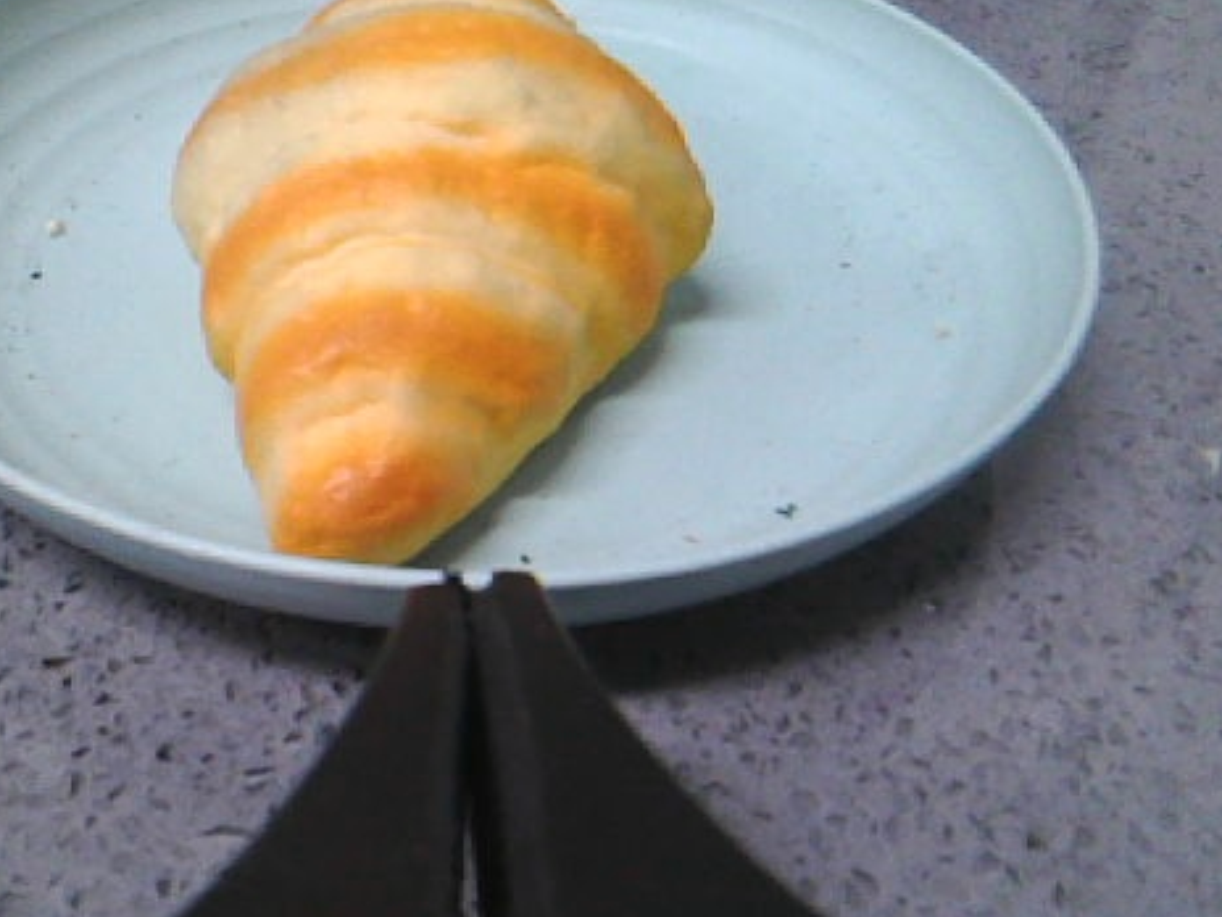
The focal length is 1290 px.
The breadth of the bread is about 0.08 meters.
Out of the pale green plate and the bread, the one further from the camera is the pale green plate.
